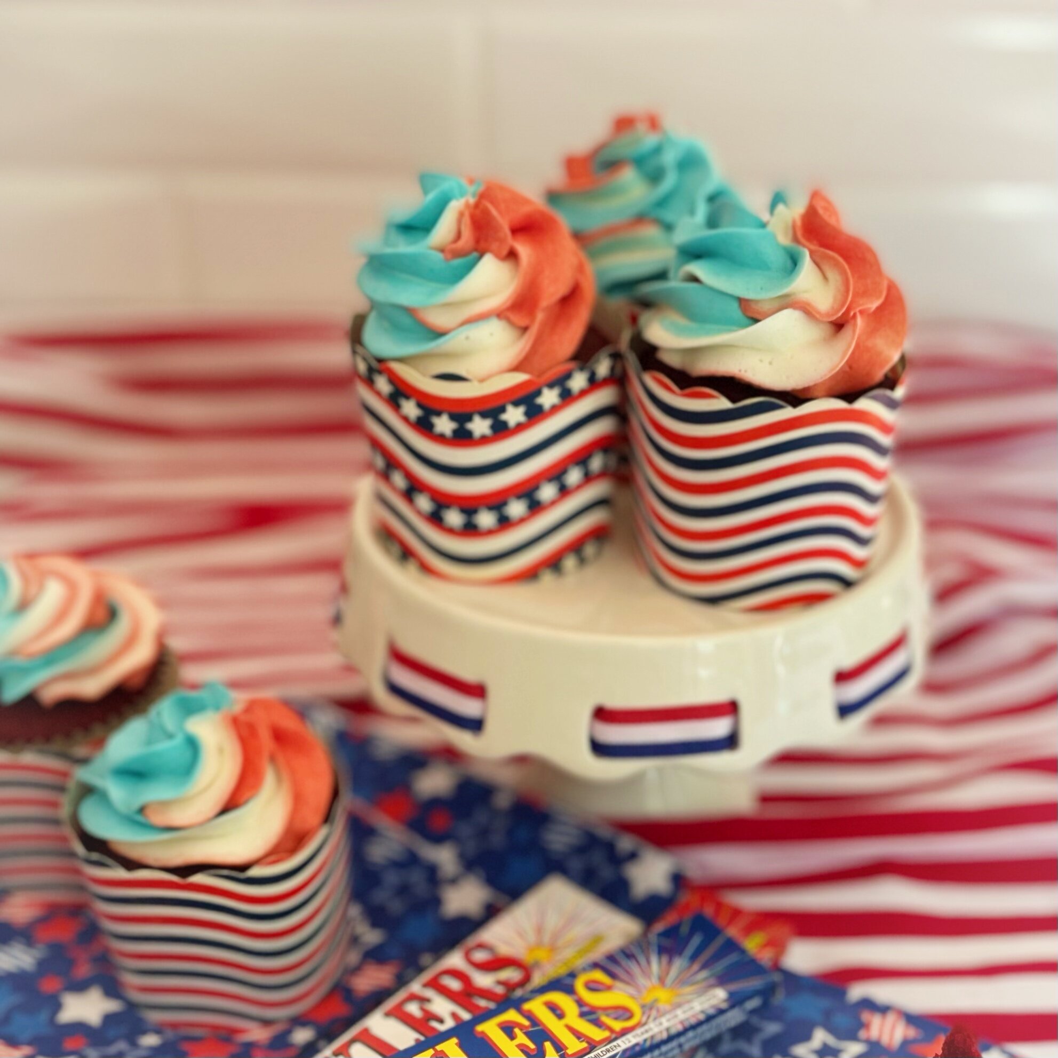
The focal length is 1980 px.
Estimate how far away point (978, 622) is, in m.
0.651
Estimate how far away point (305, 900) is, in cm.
48.3
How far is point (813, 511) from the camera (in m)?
0.488
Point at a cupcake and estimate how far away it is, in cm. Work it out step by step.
Position in the image: (765, 407)
Endpoints: (746, 607), (784, 198)
Size in the image = √((784 − 746)² + (607 − 198)²) = 411 px
Real size ≈ 10.1 cm
Distance from the camera = focal length × real size ÷ size in the image = 1980 × 10.1 ÷ 411 = 48.7 cm
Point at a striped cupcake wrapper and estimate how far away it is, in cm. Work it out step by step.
Position in the image: (227, 933)
Endpoints: (106, 941), (347, 923)
Size in the image = √((347 − 106)² + (941 − 923)²) = 242 px
Real size ≈ 5.9 cm
Distance from the camera = focal length × real size ÷ size in the image = 1980 × 5.9 ÷ 242 = 48.3 cm
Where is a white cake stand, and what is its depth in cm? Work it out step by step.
Position in the image: (629, 666)
Endpoints: (342, 649), (917, 670)
Size in the image = √((917 − 342)² + (670 − 649)²) = 575 px
Real size ≈ 14.4 cm
Distance from the camera = focal length × real size ÷ size in the image = 1980 × 14.4 ÷ 575 = 49.6 cm
